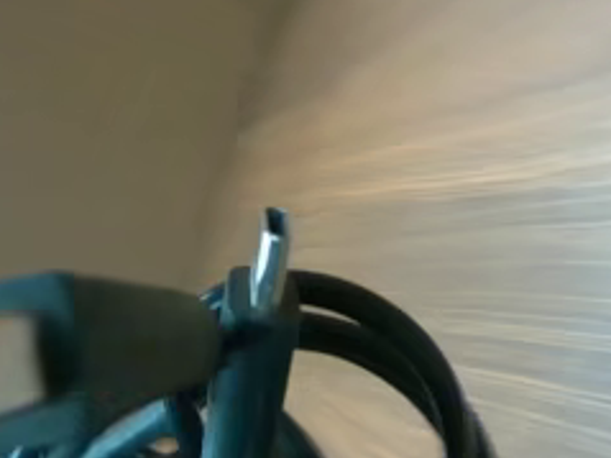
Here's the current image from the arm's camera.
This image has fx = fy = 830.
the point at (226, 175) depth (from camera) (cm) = 90.4
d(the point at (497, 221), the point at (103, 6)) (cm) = 63.8
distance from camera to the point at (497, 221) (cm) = 39.6
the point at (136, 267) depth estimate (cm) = 89.9
